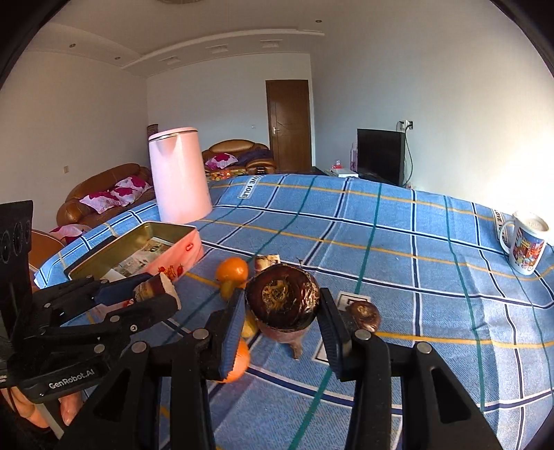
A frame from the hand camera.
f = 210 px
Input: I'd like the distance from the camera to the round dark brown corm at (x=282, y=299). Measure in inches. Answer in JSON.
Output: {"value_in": 4.2}
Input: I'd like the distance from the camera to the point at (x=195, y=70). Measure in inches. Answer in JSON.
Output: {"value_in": 121.1}
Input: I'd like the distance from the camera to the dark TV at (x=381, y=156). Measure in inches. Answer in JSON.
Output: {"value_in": 62.5}
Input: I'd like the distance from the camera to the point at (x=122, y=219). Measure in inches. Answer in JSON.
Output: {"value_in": 16.9}
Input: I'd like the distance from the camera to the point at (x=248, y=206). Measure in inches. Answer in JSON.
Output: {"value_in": 19.2}
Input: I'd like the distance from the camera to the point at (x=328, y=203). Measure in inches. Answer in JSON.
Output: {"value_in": 16.9}
